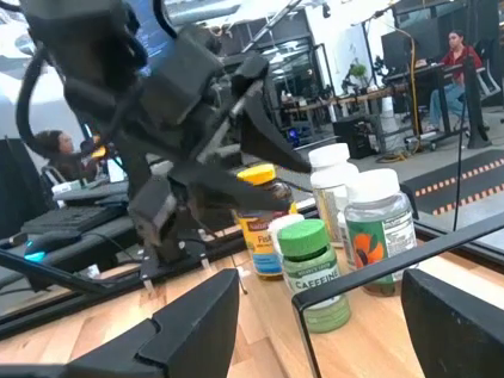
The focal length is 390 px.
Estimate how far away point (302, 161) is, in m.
0.335
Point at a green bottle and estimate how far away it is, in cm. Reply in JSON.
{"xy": [311, 267], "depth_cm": 36.3}
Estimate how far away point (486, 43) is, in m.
3.954
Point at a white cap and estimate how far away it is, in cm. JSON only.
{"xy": [375, 185], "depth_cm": 36.5}
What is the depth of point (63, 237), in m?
0.978
